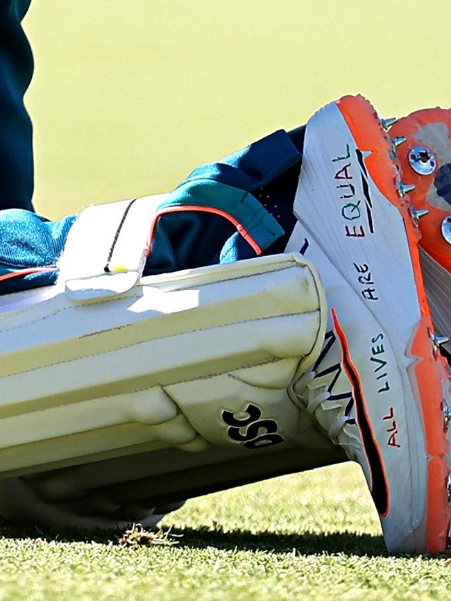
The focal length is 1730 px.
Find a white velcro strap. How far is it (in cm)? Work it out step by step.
Pixel: (107, 248)
Edges: (68, 297), (158, 194)
Size in the image = √((158 − 68)² + (297 − 194)²) = 137 px
Real size ≈ 9.1 cm
Depth = focal length × real size ÷ size in the image = 1730 × 9.1 ÷ 137 = 114.9 cm
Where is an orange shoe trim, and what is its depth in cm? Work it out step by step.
Pixel: (420, 339)
Edges: (364, 99), (444, 550)
Size in the image = √((444 − 364)² + (550 − 99)²) = 458 px
Real size ≈ 29.7 cm
Depth = focal length × real size ÷ size in the image = 1730 × 29.7 ÷ 458 = 112.2 cm
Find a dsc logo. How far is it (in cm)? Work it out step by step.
Pixel: (252, 428)
Edges: (221, 416), (284, 441)
Size in the image = √((284 − 221)² + (441 − 416)²) = 68 px
Real size ≈ 4.5 cm
Depth = focal length × real size ÷ size in the image = 1730 × 4.5 ÷ 68 = 114.5 cm
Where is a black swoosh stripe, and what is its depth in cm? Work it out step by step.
Pixel: (364, 428)
Edges: (332, 309), (386, 513)
Size in the image = √((386 − 332)² + (513 − 309)²) = 211 px
Real size ≈ 13.7 cm
Depth = focal length × real size ÷ size in the image = 1730 × 13.7 ÷ 211 = 112.3 cm
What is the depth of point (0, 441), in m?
1.169
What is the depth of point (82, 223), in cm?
118.8
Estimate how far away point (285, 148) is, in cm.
119.0
